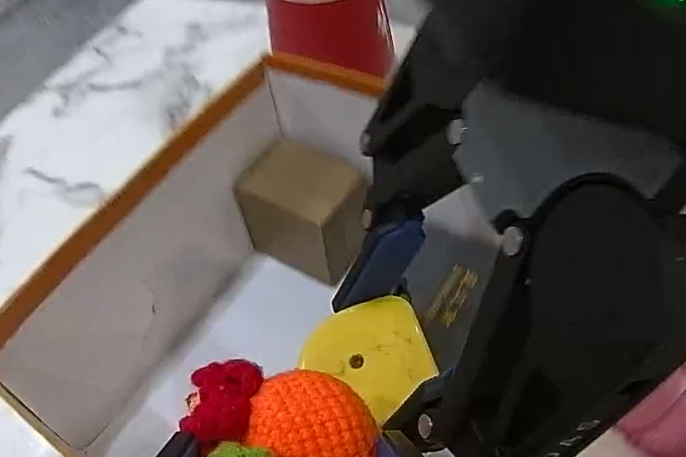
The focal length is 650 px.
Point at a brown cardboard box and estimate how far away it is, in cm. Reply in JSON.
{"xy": [302, 200], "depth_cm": 30.6}
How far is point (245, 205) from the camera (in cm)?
32.4
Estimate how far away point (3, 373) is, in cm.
23.6
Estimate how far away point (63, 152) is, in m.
0.454
